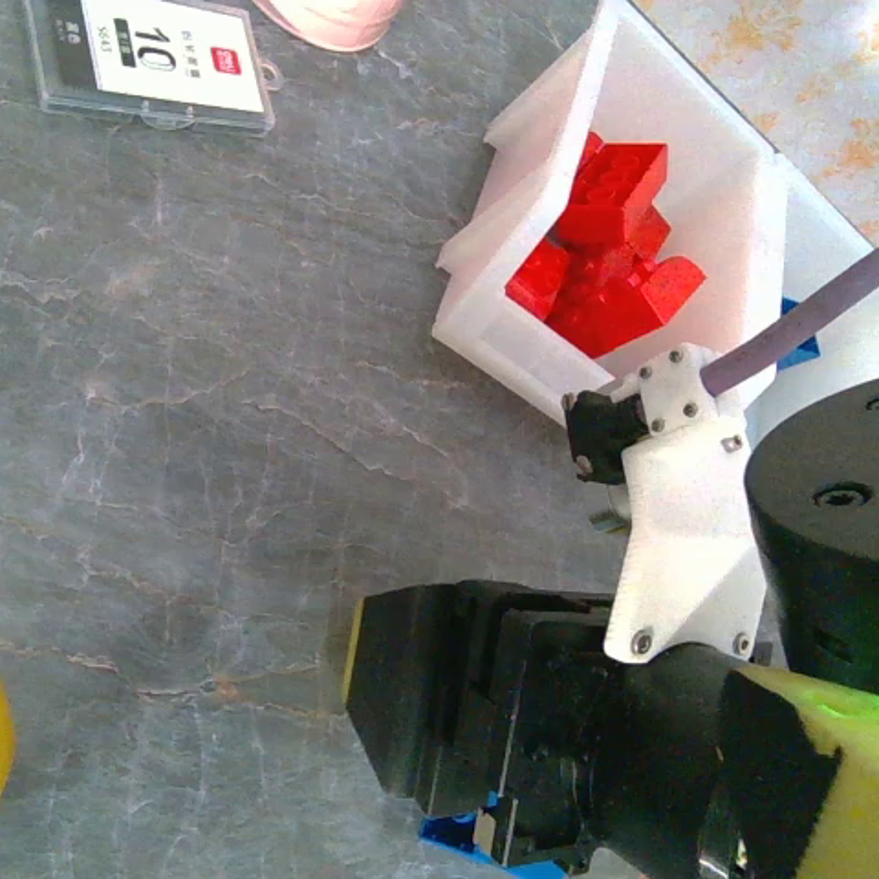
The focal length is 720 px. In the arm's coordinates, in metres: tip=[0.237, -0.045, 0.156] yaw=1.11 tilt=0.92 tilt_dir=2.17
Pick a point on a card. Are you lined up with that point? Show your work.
Card: at (149, 37)
Where the gripper would land if lowered vertically: (101, 692)
Error right in the picture ≈ -0.009 m, after correcting for the viewing angle (in raw pixels, the point is right of the landing spot)
Error up in the picture ≈ 0.236 m
Picture right, in the arm's axes = (cos(yaw), sin(yaw)) = (cos(1.11), sin(1.11)) = (0.445, 0.896)
Picture up, in the arm's axes = (-sin(yaw), cos(yaw)) = (-0.896, 0.445)
Move = error right × picture right + error up × picture up = -0.009 × (0.445, 0.896) + 0.236 × (-0.896, 0.445) = (-0.215, 0.097) m
New position = tip + move = (0.237, -0.045) + (-0.215, 0.097) = (0.022, 0.052) m
Distance to move = √((-0.215)² + 0.097²) = 0.236 m
Lined up (within 0.02 m)? 0.236 ≥ 0.02, so no
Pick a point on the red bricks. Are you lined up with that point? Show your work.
Red bricks: at (607, 248)
Where the gripper would land if lowered vertically: (101, 692)
Error right in the picture ≈ 0.204 m
Error up in the picture ≈ 0.194 m
Picture right, in the arm's axes = (cos(yaw), sin(yaw)) = (cos(1.11), sin(1.11)) = (0.445, 0.896)
Picture up, in the arm's axes = (-sin(yaw), cos(yaw)) = (-0.896, 0.445)
Move = error right × picture right + error up × picture up = 0.204 × (0.445, 0.896) + 0.194 × (-0.896, 0.445) = (-0.083, 0.269) m
New position = tip + move = (0.237, -0.045) + (-0.083, 0.269) = (0.154, 0.224) m
Distance to move = √((-0.083)² + 0.269²) = 0.282 m
Lined up (within 0.02 m)? 0.282 ≥ 0.02, so no
